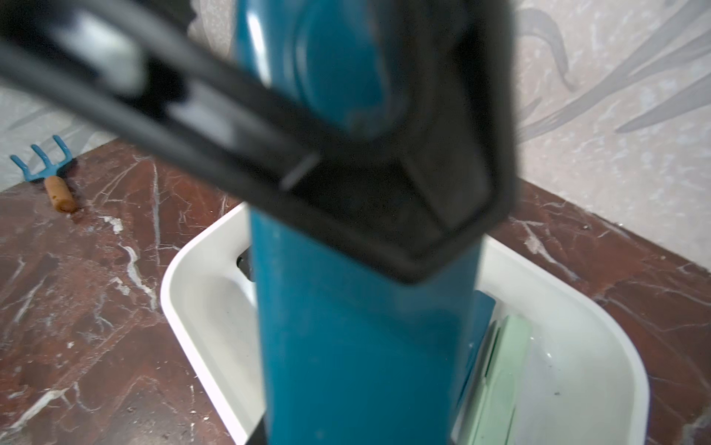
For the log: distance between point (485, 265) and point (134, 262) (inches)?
~16.7 inches
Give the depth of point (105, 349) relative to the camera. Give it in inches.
~10.5 inches
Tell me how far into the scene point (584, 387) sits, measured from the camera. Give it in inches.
~8.0 inches
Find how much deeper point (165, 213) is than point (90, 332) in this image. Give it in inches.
~3.8 inches
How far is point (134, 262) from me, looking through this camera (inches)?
~12.8 inches
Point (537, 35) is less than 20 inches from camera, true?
yes
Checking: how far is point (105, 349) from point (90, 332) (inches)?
~1.2 inches
